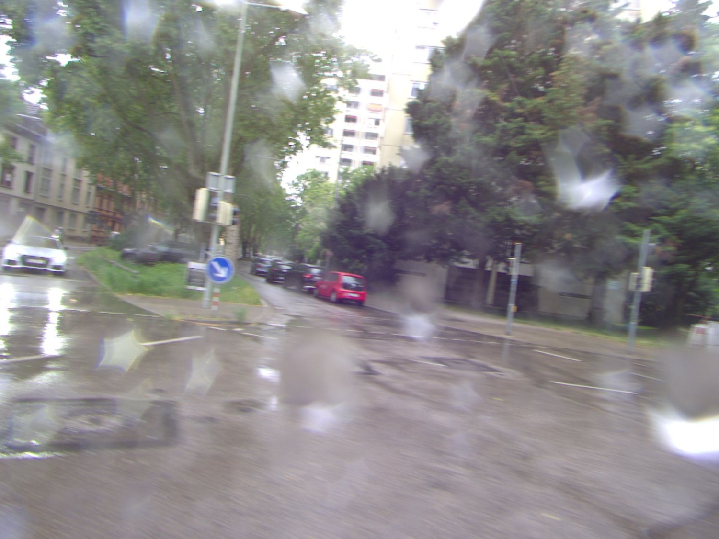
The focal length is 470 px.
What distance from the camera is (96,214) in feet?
210

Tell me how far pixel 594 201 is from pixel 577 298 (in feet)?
54.9

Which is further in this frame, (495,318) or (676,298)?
(676,298)

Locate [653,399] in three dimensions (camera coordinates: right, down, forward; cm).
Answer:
(531, 226, 821)

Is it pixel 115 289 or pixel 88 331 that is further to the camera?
pixel 115 289

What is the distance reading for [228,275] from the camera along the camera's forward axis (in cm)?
1144

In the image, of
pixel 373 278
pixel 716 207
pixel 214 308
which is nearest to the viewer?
pixel 214 308

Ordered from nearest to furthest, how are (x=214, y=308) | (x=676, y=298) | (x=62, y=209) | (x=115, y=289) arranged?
(x=214, y=308), (x=115, y=289), (x=676, y=298), (x=62, y=209)

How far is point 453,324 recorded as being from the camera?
19.4m

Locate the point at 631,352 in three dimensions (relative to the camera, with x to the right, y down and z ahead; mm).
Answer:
(9924, 2898, 16674)

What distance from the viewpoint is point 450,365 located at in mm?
9128

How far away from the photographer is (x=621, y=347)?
1810 cm

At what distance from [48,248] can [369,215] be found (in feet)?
58.2

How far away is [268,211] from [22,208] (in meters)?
57.2

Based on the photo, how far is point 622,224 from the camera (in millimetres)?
21944

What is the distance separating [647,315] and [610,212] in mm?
18455

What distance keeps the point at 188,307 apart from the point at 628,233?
18.5 m

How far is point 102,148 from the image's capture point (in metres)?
41.2

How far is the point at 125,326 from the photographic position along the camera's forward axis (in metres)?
10.3

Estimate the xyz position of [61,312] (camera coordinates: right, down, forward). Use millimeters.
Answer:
(-6117, 867, 10050)

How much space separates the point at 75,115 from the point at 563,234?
2751 centimetres

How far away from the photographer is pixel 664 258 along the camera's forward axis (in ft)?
66.1
